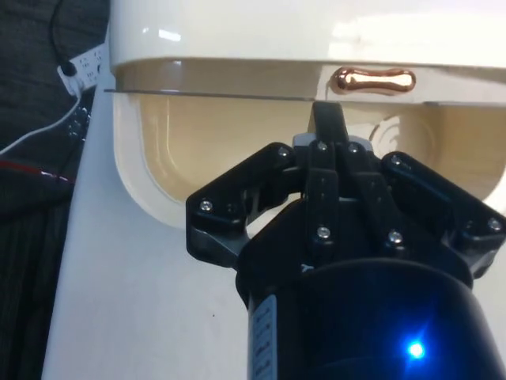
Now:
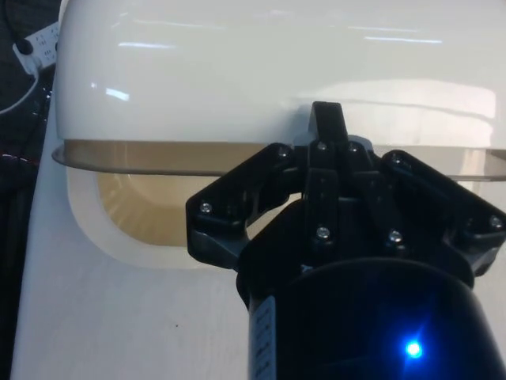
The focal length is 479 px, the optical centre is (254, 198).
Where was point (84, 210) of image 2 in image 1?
[129, 171]
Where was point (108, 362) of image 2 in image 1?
[142, 353]
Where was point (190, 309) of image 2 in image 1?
[228, 299]
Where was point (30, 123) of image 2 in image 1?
[70, 142]
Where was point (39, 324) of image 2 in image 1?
[75, 310]
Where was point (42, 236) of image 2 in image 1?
[83, 218]
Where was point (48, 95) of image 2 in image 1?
[89, 115]
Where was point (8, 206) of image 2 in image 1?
[45, 220]
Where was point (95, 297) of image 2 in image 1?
[132, 283]
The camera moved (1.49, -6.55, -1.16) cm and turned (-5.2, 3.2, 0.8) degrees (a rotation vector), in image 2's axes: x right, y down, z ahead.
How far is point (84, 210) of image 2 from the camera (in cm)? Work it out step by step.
Same point in image 1: (129, 171)
Lens distortion: small
Without the rotation = (129, 171) rotated by (5.2, -3.2, -0.8) degrees = (98, 128)
Disparity in y = 128 - 210 = -82 px
Pixels from centre = 128 - 198 = -70 px
Depth = (focal length * move down - pixels from centre * move ahead) / disparity = (479 * (-6.55) - (-70) * (-1.16)) / (-82) = (-3137.45 - 81.2) / (-82) = -3218.65 / (-82) = 39.3 cm
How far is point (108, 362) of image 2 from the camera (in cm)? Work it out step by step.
Same point in image 1: (142, 353)
Lens distortion: small
Without the rotation = (142, 353) rotated by (5.2, -3.2, -0.8) degrees = (118, 310)
Disparity in y = 310 - 362 = -52 px
Pixels from centre = 310 - 198 = 112 px
Depth = (focal length * move down - pixels from centre * move ahead) / disparity = (479 * (-6.55) - 112 * (-1.16)) / (-52) = (-3137.45 - (-129.92)) / (-52) = -3007.53 / (-52) = 57.8 cm
